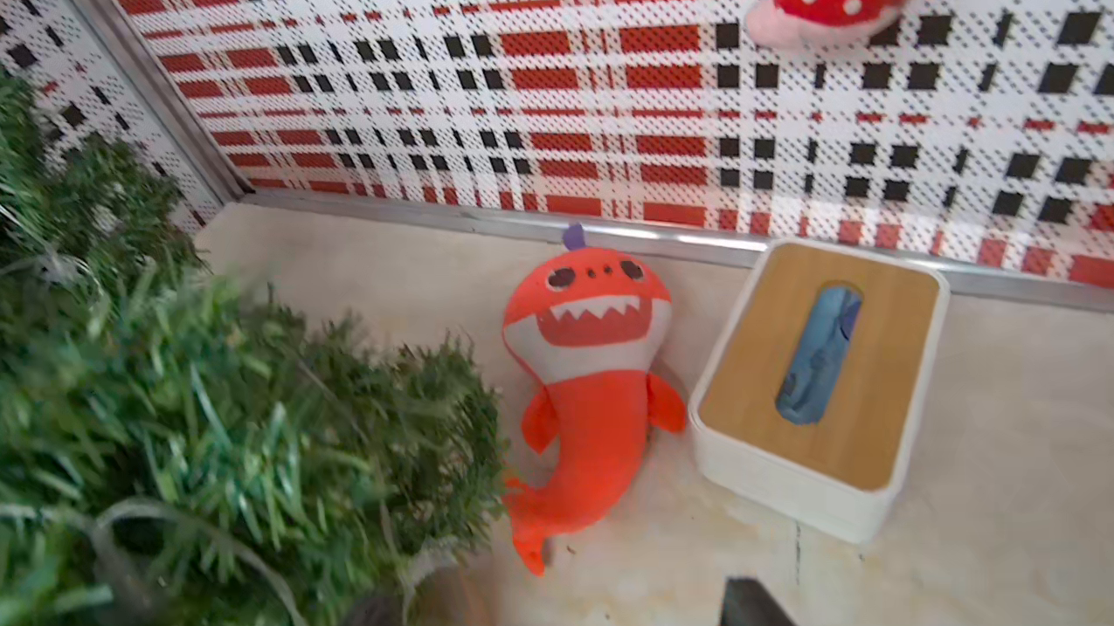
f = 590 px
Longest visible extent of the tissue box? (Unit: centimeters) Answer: 18.6
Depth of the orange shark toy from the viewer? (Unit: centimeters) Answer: 40.0
